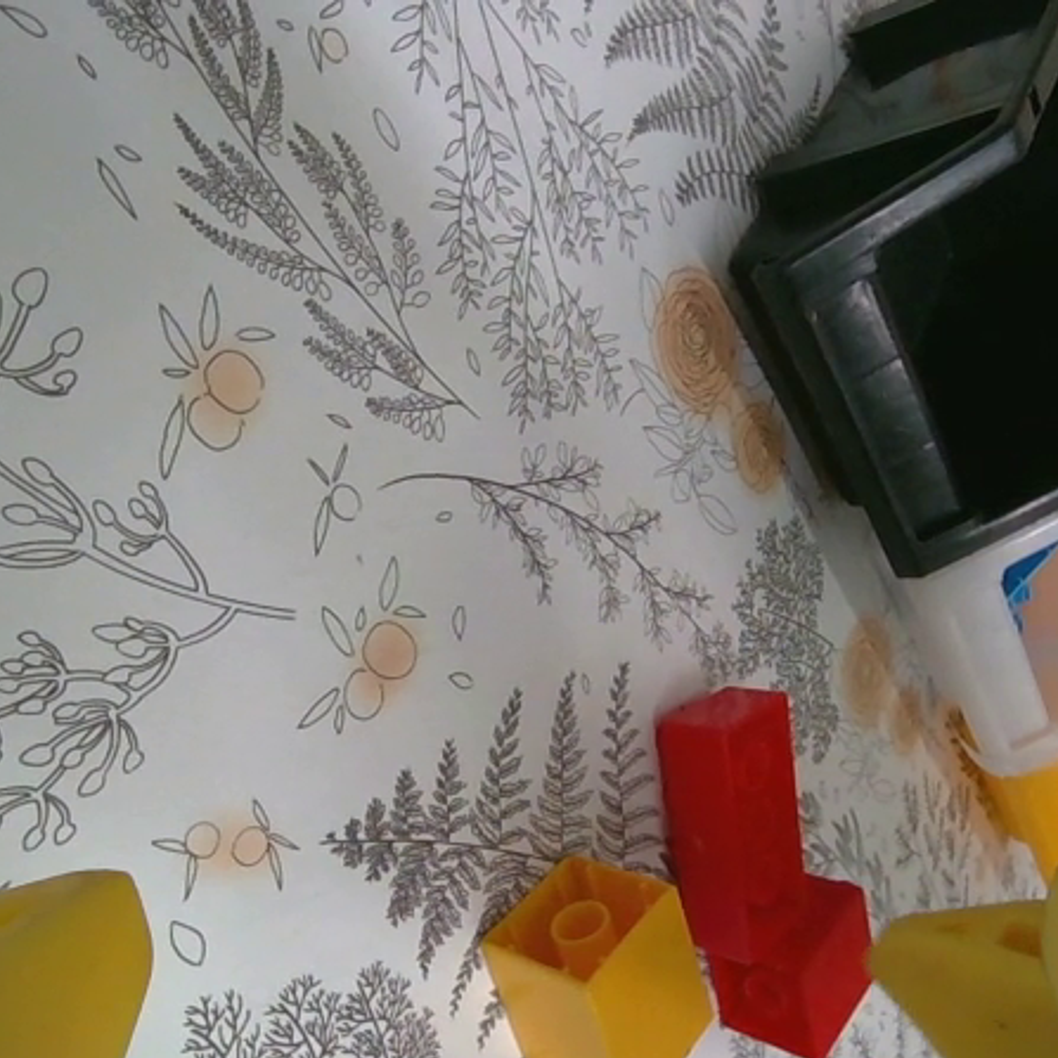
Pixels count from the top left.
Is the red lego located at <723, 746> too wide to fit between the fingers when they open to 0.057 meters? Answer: No.
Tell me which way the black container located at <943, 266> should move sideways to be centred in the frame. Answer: Left.
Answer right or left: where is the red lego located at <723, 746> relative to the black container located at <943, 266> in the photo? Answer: Left.
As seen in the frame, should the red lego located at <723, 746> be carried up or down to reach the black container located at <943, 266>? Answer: Up.
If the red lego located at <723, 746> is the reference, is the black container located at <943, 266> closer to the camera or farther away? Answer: Farther.
